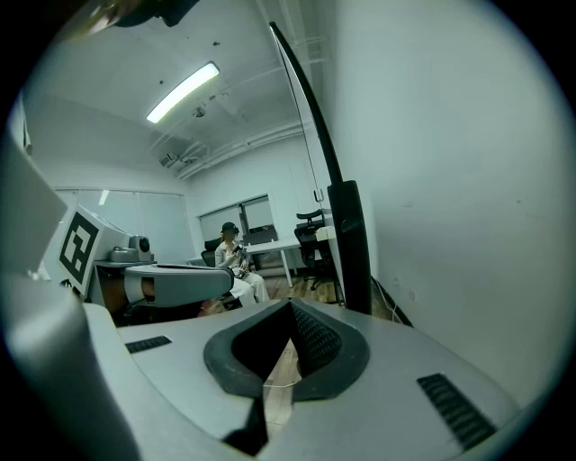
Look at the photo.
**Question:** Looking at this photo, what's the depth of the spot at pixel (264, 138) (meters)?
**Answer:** 2.38 m

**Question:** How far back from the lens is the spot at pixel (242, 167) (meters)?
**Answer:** 2.83 m

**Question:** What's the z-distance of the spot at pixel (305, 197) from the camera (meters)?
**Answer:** 2.63 m

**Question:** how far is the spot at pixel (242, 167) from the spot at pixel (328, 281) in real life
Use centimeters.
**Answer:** 290 cm

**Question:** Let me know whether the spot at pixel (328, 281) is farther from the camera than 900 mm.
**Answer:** yes

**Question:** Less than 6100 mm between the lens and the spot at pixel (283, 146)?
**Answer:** yes

